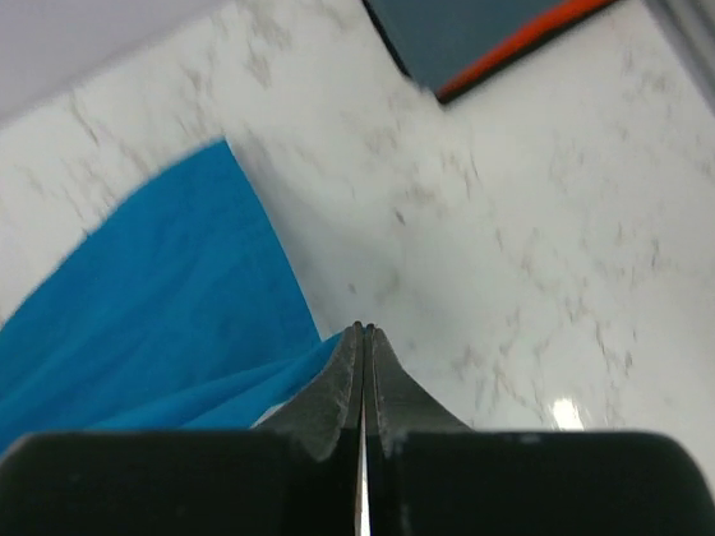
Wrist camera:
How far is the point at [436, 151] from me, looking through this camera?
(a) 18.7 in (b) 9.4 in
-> a
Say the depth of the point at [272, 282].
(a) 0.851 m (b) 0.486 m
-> b
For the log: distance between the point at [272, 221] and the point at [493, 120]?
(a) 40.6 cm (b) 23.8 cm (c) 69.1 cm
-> b
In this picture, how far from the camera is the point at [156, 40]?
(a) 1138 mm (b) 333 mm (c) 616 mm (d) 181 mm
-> c
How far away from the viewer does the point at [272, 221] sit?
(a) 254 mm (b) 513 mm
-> b
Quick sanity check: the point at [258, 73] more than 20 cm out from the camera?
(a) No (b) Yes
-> b
